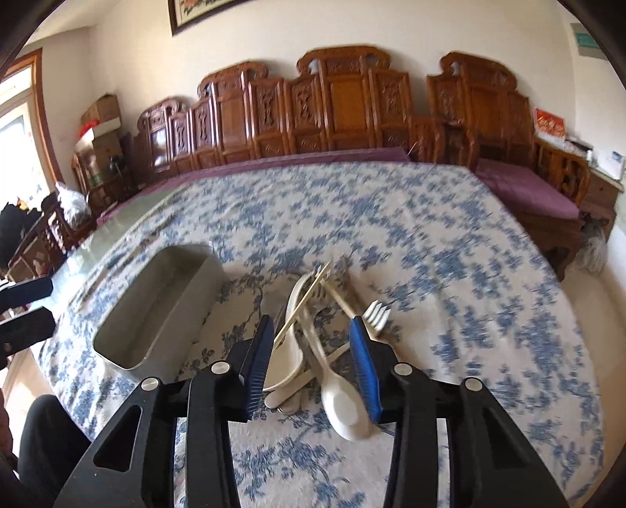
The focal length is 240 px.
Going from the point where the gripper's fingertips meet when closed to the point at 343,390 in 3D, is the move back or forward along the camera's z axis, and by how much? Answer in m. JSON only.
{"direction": "forward", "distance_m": 0.046}

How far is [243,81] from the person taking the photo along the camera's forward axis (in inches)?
43.84

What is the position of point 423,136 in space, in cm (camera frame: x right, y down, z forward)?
(45.4, -51.7, 80.7)

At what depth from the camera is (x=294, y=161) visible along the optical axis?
115.6cm

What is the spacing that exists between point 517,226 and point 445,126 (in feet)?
1.709

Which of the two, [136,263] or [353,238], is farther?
[136,263]

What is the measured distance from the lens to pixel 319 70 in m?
1.017

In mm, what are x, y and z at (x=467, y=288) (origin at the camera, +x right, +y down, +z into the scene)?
(197, 31, 259)

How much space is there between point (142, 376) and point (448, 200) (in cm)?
57.7

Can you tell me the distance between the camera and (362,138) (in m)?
1.154

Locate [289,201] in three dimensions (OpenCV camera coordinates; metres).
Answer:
(-0.048, -0.135, 0.512)

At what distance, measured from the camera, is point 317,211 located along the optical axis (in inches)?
17.88

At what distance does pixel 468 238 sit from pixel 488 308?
0.489ft

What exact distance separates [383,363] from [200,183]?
0.866 m

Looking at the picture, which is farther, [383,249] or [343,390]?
[383,249]

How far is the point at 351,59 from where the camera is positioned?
3.100ft

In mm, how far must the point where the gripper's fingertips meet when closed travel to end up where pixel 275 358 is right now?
121

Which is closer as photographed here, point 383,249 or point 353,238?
point 383,249

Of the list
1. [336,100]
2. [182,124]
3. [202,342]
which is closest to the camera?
[202,342]

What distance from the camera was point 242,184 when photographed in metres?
0.663

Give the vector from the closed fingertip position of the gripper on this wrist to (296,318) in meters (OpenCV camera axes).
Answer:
(-0.017, 0.020, 0.118)

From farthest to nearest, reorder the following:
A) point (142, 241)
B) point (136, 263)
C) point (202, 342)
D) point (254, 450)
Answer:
point (142, 241)
point (136, 263)
point (202, 342)
point (254, 450)

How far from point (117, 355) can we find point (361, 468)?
31.6 cm

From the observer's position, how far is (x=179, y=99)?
1.252 m

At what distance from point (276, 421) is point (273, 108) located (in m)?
1.459

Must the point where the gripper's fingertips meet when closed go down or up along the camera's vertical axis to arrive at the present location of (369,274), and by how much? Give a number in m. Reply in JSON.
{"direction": "up", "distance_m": 0.022}

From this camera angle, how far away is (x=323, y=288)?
0.952 feet
